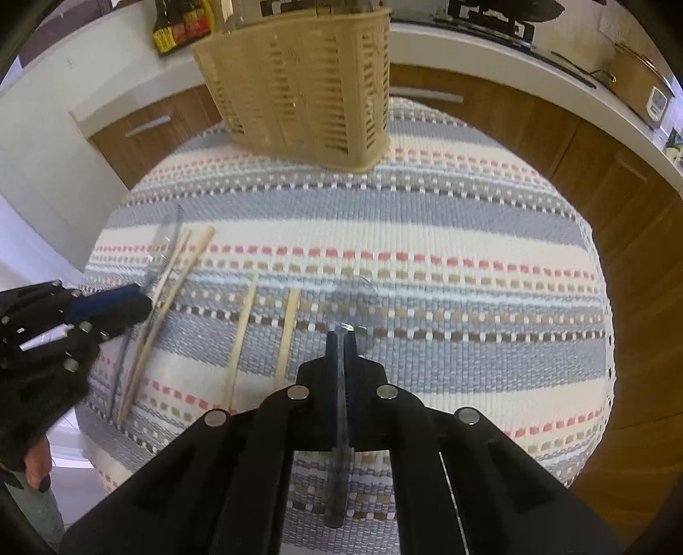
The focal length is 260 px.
Query: Please report the distance between the lens and the surface at (464, 179). Roughly is fine.
Result: Roughly 218 mm.
Query: Please report the distance between the lens and the surface at (368, 407). Roughly is fine.
Result: Roughly 78 mm.
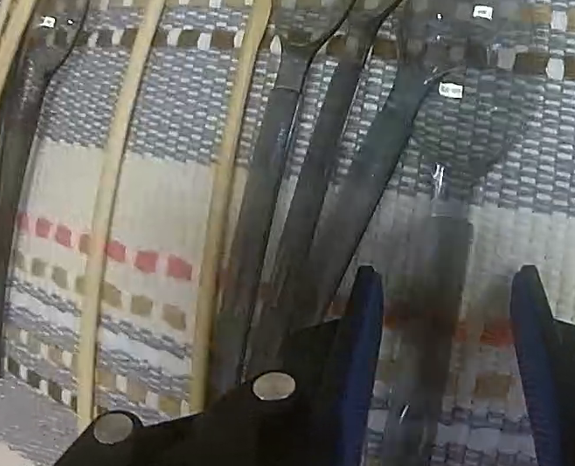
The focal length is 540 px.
Query: Please report the distance between the lens and the surface at (408, 250). Roughly is fine.
Result: Roughly 129 mm.
Query: Please report the distance between the lens and the surface at (478, 430). Roughly is fine.
Result: Roughly 121 mm.
